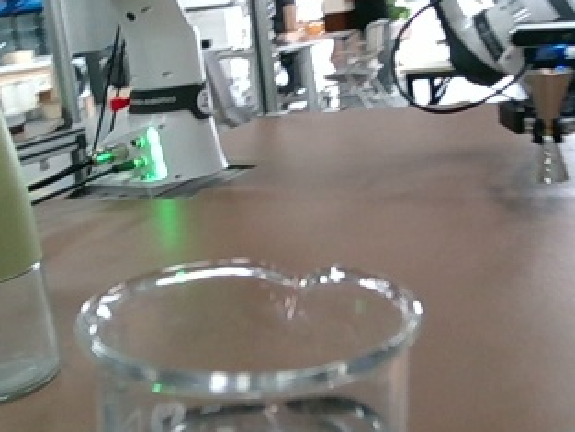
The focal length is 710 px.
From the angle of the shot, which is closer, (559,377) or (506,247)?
(559,377)

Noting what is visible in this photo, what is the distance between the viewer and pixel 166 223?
893mm

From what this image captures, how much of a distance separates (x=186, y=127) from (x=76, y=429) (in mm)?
659

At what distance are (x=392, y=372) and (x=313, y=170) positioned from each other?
970 millimetres

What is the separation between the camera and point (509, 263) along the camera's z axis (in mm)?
626

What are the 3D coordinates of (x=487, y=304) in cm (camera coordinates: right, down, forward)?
(15.5, 6.8, 55.2)

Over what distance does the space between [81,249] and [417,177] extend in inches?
17.36

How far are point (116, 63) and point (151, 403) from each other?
1.100m

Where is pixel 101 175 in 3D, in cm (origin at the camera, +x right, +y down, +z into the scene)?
(-27.7, -6.2, 108.0)

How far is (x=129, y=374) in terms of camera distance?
120 millimetres

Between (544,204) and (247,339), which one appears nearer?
(247,339)

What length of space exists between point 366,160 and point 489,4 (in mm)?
308

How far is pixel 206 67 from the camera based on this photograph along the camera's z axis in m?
1.145

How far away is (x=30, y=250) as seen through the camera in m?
0.505

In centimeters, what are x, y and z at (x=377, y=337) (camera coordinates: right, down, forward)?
(1.8, 2.4, 14.5)

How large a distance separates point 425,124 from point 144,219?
0.661 m

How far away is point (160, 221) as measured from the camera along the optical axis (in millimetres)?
906

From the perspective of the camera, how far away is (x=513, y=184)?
0.872 metres

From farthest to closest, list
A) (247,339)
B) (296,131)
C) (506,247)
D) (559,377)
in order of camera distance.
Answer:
(296,131)
(506,247)
(559,377)
(247,339)

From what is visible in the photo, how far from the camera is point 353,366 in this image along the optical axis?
12.1 centimetres

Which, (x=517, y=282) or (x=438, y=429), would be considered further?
(x=517, y=282)

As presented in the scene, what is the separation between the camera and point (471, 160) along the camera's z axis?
1022 mm

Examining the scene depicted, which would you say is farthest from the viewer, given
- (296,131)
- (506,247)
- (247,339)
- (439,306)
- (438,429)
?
(296,131)
